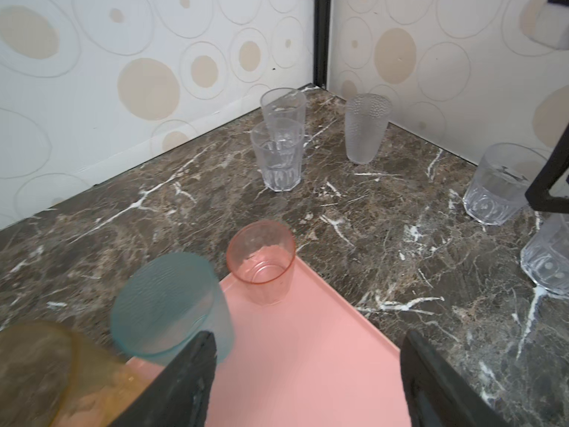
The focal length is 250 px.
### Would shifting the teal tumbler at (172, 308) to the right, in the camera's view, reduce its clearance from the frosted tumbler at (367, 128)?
yes

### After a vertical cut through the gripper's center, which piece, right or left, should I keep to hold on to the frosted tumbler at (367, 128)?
right

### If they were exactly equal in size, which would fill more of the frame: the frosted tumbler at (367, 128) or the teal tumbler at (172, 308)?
the teal tumbler

